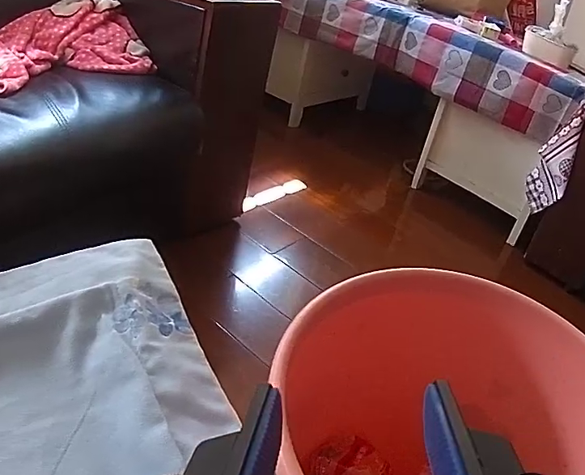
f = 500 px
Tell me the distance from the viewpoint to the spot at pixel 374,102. It's roughly 205.0 centimeters from the lens.
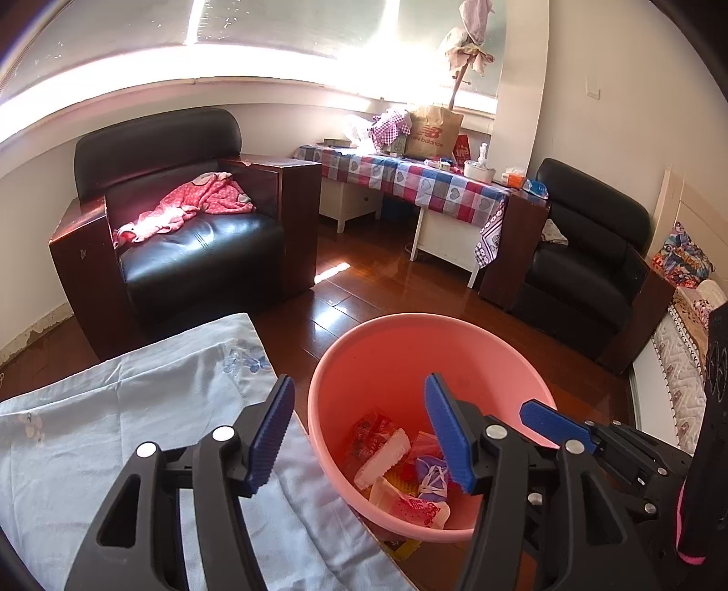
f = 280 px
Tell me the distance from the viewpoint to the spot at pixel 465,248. It's roughly 130.1 centimeters from the lens.
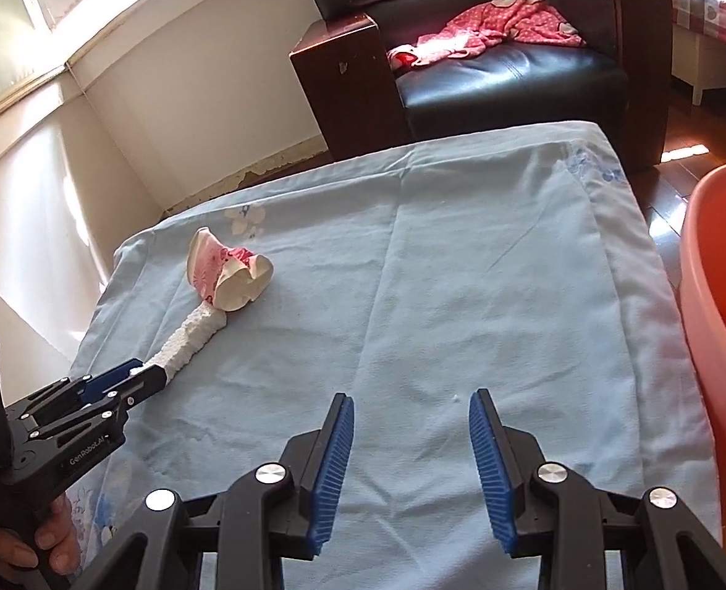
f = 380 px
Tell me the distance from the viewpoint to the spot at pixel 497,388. It's roughly 16.8 centimeters from the lens.
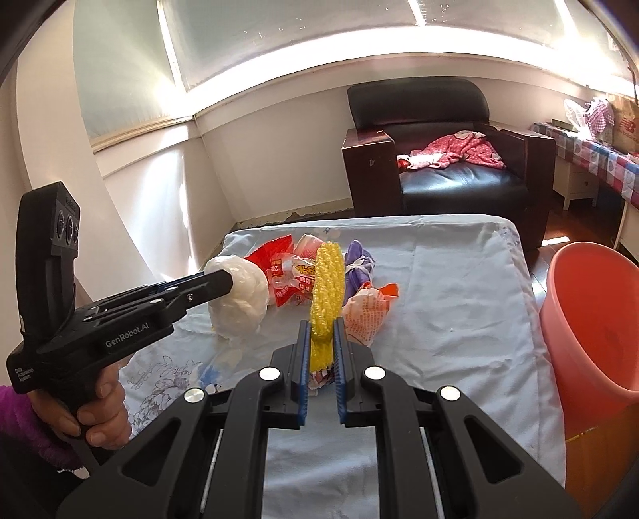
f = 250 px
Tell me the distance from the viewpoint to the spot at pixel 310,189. It's roughly 162.7 centimeters from the lens.
